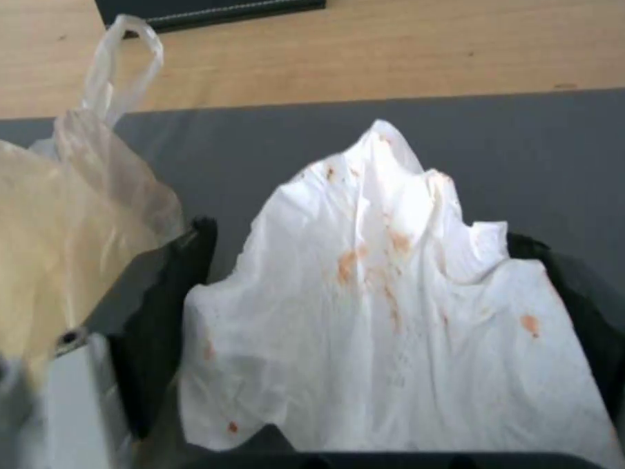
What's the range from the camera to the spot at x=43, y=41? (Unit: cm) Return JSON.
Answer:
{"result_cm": 33.6}
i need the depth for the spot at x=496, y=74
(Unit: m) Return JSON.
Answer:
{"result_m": 0.229}
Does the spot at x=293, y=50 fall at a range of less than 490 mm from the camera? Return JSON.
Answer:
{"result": true}
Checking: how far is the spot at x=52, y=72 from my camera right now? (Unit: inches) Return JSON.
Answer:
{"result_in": 11.6}
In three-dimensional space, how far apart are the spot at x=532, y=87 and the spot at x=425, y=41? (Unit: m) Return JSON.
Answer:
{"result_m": 0.084}
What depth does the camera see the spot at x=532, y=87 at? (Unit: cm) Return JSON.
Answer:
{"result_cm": 21.8}
